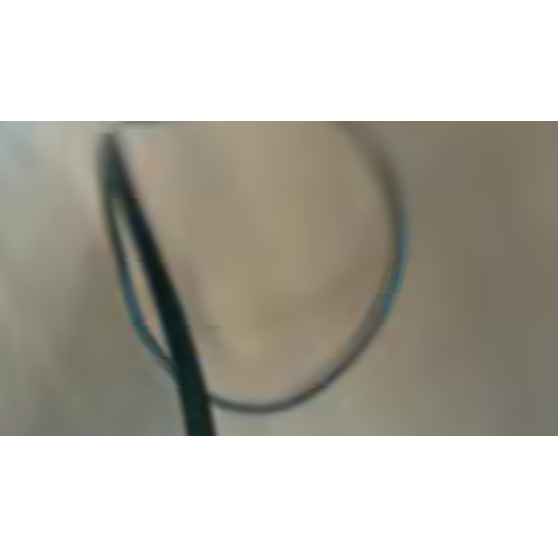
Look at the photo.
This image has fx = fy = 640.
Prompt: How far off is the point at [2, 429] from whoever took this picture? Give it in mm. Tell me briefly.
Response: It's roughly 224 mm from the lens.

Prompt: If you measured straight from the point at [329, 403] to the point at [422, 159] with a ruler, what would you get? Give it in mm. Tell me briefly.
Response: I'd say 108 mm.

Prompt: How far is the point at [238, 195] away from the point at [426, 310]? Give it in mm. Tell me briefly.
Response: I get 101 mm.

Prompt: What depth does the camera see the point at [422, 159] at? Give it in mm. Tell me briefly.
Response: Roughly 271 mm from the viewpoint.

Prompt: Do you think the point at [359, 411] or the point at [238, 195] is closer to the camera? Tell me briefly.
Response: That's the point at [238, 195].

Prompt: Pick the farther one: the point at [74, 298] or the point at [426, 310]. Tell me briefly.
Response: It's the point at [426, 310].

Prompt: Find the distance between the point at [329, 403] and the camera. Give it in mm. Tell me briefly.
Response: Roughly 276 mm from the viewpoint.

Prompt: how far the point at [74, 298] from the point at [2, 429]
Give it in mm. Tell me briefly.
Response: roughly 55 mm

